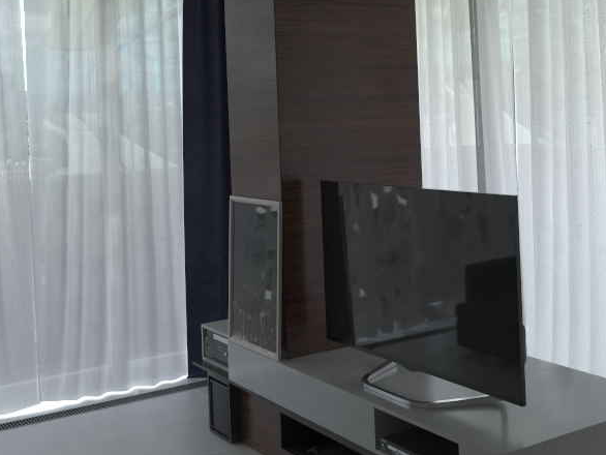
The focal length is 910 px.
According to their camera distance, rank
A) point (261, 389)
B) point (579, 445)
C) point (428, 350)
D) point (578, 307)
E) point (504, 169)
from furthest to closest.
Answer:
point (504, 169) > point (578, 307) > point (261, 389) > point (428, 350) > point (579, 445)

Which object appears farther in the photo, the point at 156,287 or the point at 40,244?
the point at 156,287

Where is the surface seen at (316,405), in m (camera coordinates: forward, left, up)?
(3.88, -0.06, -0.72)

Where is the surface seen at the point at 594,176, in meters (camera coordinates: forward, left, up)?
(4.44, -1.43, 0.25)

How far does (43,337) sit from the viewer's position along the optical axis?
5.34 meters

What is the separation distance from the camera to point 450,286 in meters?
3.36

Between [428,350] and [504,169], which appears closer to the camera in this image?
[428,350]

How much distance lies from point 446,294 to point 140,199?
104 inches

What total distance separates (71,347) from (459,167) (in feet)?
8.02

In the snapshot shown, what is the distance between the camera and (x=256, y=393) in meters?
4.35

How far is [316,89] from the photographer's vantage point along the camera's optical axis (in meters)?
4.13

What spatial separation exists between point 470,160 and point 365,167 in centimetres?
116

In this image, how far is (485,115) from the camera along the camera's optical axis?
501 cm

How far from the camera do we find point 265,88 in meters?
4.12

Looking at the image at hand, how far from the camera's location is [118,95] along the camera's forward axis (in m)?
5.40

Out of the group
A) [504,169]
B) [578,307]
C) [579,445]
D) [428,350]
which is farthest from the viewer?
[504,169]

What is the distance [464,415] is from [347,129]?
1.49 meters

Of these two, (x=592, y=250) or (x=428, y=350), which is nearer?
(x=428, y=350)

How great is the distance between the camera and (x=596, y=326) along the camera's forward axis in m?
4.54

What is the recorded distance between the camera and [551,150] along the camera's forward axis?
4713 millimetres

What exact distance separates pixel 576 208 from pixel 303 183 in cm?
144

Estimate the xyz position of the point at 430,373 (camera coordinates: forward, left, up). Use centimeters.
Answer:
(352, -48, -54)

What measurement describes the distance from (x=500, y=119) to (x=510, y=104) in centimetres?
11
